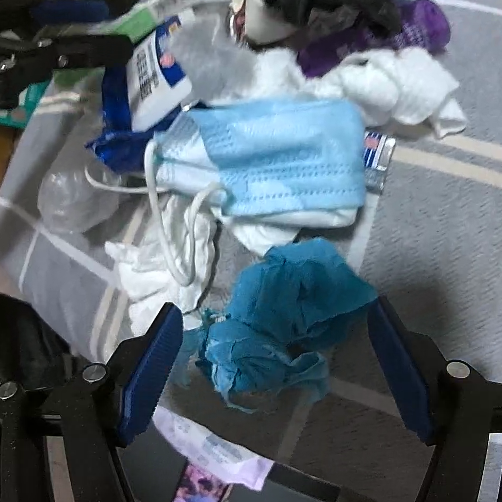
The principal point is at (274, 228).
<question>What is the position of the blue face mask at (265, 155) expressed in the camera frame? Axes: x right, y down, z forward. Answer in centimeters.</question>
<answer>-0.4, -2.5, 11.8</answer>
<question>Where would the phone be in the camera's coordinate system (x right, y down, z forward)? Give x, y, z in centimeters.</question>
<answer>-9.2, 33.0, 28.6</answer>
